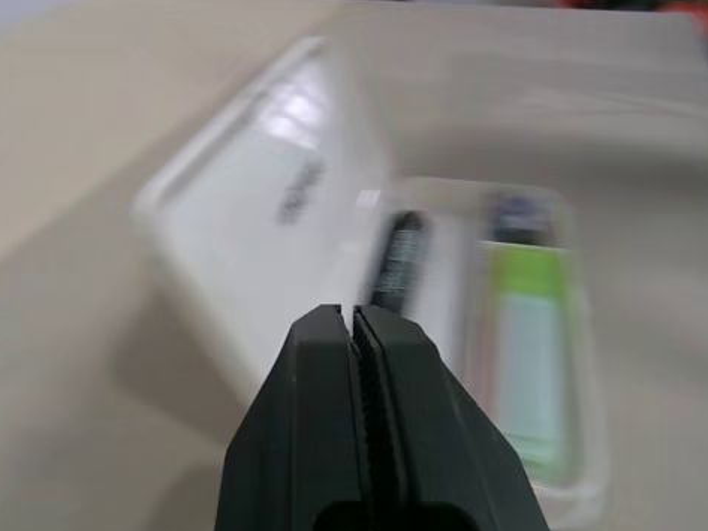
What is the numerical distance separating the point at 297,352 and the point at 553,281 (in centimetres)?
21.2

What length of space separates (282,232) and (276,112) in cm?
4.8

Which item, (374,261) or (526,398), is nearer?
(526,398)

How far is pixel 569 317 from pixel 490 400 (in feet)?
0.219

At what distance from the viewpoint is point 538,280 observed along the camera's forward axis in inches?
10.40

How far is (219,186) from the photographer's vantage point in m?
0.187

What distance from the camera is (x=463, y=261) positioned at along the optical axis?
29.5cm

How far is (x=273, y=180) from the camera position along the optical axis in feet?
0.717

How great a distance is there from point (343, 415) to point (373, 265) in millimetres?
207

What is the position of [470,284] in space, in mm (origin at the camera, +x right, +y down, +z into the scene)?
(53, 9, 278)

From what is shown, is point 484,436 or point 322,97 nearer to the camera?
point 484,436

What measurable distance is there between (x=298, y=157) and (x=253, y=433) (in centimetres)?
18.4

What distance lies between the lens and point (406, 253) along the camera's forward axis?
10.94 inches

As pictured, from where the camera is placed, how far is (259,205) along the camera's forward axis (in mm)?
207

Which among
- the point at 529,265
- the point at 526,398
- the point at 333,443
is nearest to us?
the point at 333,443

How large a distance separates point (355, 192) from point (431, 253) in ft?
0.162

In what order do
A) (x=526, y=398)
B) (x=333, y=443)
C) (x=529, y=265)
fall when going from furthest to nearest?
(x=529, y=265) > (x=526, y=398) > (x=333, y=443)

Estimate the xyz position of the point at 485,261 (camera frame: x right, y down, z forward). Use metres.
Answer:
(0.061, -0.002, 0.283)

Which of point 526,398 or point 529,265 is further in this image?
point 529,265

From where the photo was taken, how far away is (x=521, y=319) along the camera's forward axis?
0.817 feet

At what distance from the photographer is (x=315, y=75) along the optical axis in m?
0.258

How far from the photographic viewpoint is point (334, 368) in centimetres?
7.4

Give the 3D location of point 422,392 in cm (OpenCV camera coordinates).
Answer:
(0.8, 1.5, 7.1)
